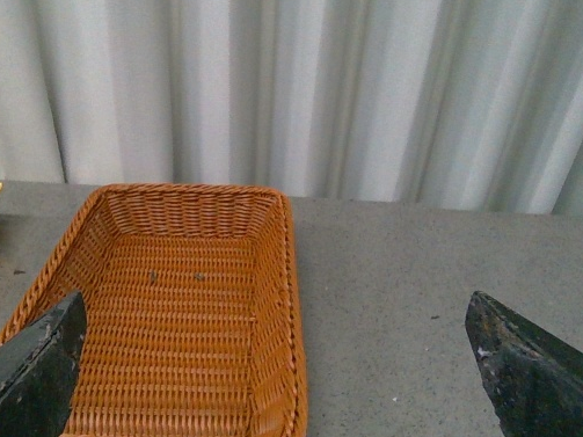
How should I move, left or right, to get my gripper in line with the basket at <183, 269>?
left
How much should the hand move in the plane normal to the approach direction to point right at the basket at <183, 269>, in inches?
left: 2.4 inches, down: 10.3 inches
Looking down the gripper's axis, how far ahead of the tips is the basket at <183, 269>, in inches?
approx. 13.3 inches
